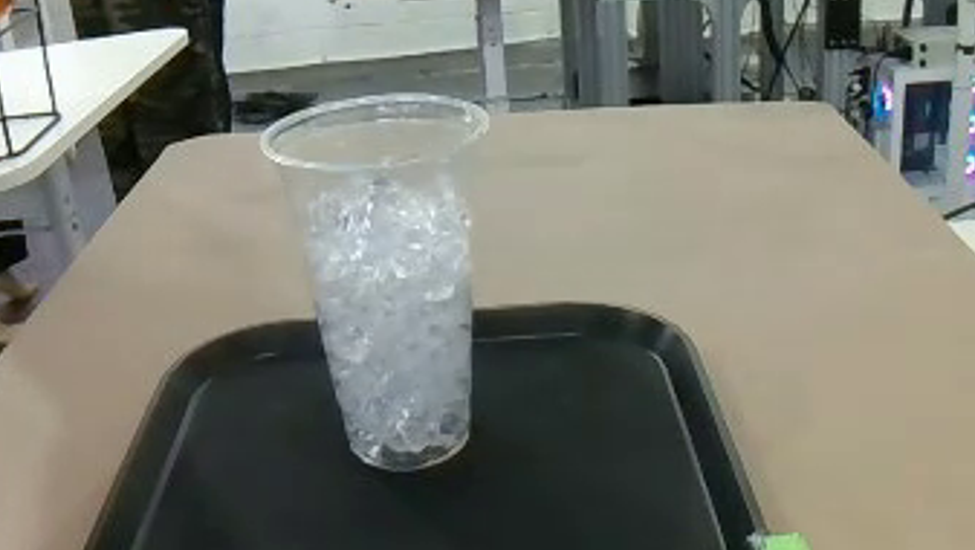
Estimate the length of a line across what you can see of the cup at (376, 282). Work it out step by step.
Physical size ≈ 16.1 cm
Edge pixels: (376, 99), (376, 464)
Apparent size = 464 - 99 = 365 px
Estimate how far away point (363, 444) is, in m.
0.458
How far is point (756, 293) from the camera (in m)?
0.579
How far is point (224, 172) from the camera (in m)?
0.831
